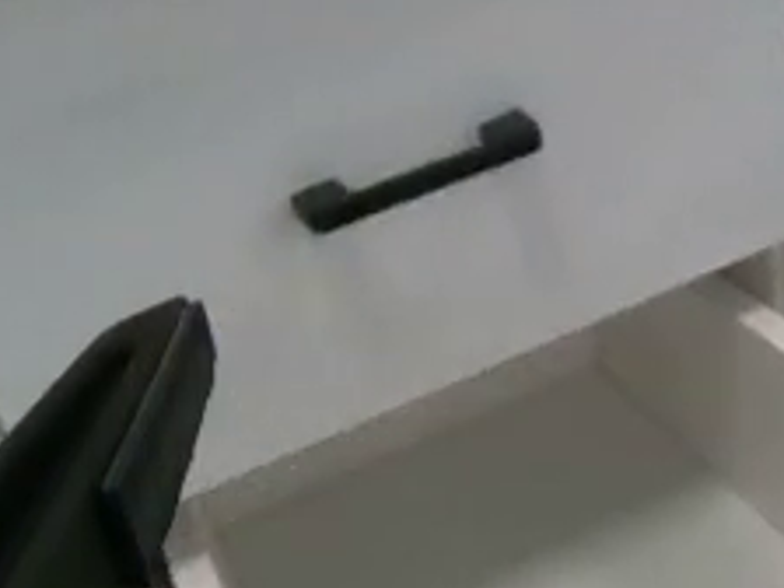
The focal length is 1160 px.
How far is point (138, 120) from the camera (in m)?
0.422
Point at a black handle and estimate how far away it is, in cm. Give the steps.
Pixel: (421, 176)
Edges: (294, 218), (537, 127)
Size in the image = sqrt((537 - 294)^2 + (218 - 127)^2) = 259 px
True size: about 10.5 cm
Distance from the camera = focal length * true size / size in the image = 1160 * 10.5 / 259 = 47.0 cm
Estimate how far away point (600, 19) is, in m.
0.487
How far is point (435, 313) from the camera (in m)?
0.515
